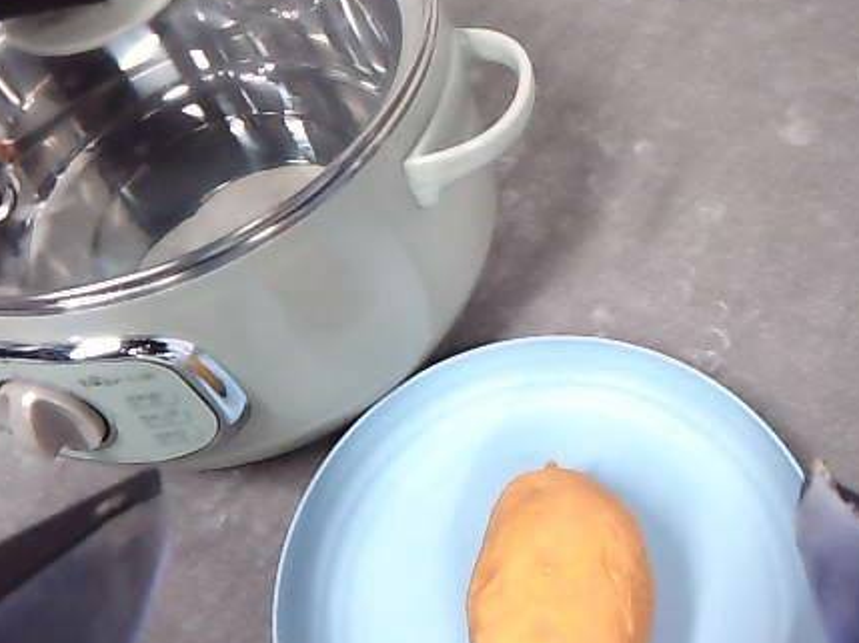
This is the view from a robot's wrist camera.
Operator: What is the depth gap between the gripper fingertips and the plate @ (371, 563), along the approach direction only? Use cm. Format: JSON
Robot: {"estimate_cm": 18}
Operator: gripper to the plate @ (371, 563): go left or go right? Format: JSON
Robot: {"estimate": "left"}
